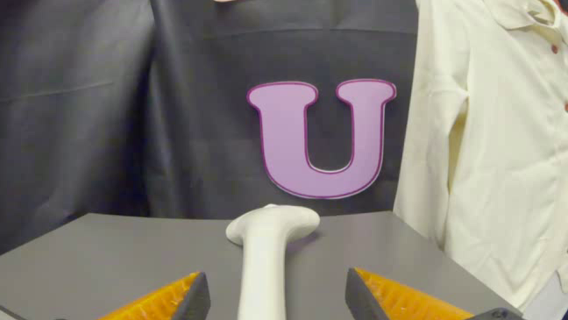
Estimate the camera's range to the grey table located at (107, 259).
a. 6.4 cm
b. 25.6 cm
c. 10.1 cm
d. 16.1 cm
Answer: b.
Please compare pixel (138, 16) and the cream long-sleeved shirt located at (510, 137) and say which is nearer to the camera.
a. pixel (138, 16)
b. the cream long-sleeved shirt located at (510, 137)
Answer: b.
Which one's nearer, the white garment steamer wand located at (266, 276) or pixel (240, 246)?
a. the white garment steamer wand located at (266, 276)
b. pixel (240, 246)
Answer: a.
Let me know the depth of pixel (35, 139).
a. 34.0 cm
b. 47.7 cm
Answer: a.
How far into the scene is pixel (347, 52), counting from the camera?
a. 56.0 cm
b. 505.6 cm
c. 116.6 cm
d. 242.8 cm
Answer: a.
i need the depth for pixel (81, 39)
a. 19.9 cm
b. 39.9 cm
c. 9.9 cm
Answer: b.
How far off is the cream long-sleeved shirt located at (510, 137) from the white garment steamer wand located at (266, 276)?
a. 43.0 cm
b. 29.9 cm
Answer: b.
